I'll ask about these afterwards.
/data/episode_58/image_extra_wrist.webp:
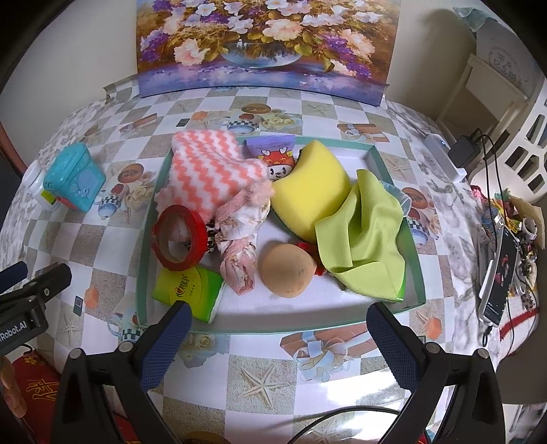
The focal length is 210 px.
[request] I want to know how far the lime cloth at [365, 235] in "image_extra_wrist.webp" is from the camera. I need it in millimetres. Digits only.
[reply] 179
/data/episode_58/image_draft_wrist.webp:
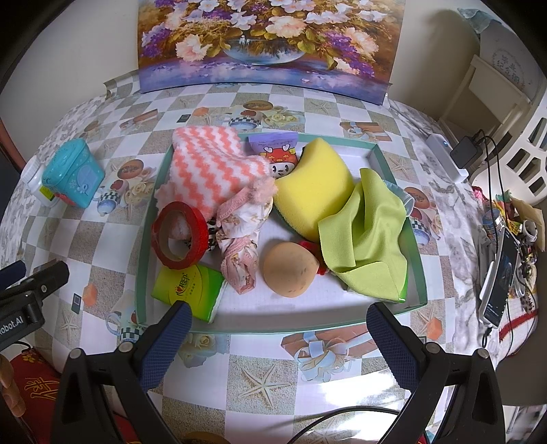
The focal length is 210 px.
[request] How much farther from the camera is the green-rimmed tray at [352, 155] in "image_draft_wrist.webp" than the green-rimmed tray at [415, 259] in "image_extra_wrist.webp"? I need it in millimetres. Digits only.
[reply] 82
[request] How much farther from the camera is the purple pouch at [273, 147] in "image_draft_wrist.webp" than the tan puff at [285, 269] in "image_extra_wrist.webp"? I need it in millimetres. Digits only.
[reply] 33
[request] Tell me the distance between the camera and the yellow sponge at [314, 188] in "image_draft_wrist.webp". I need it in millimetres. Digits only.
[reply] 187
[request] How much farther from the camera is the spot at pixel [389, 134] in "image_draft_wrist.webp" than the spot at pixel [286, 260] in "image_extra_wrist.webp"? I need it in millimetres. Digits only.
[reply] 134
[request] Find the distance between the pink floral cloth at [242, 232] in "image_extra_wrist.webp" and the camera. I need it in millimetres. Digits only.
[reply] 170
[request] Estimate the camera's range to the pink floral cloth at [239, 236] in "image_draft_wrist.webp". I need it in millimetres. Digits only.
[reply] 168
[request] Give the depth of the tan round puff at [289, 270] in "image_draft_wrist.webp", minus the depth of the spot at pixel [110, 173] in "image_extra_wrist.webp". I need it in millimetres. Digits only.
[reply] -76
